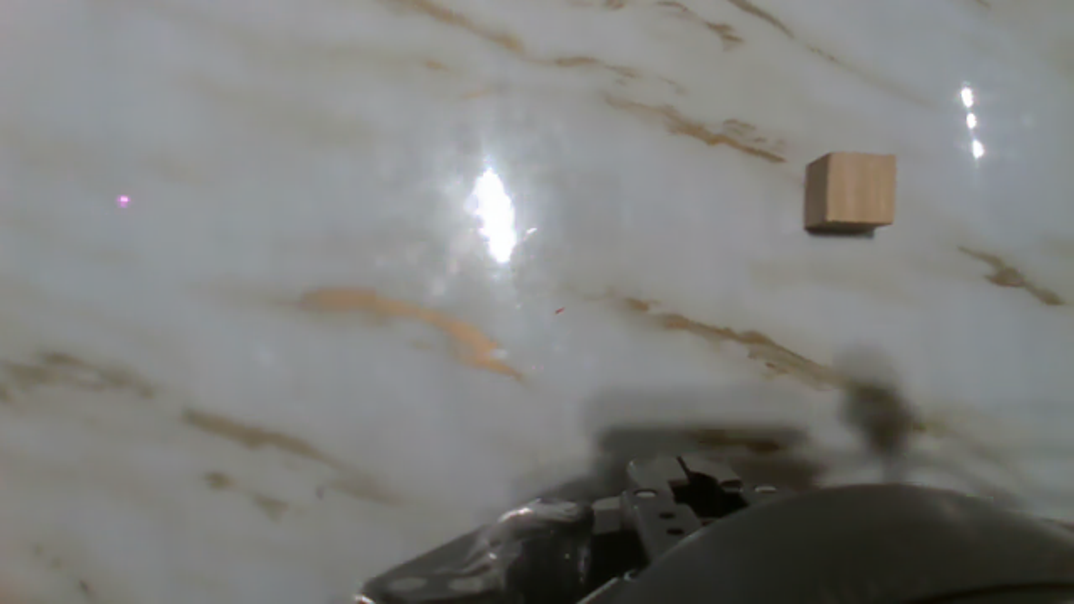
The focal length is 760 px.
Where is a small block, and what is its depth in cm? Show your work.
Position in the image: (848, 177)
Edge pixels: (805, 190), (892, 194)
Size in pixels = √((892 - 805)² + (194 - 190)²) = 87 px
True size ≈ 3.7 cm
Depth = focal length · true size / size in pixels = 760 · 3.7 / 87 = 32.3 cm
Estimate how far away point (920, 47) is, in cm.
36.3
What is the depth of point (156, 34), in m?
0.356
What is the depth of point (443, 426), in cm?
35.4
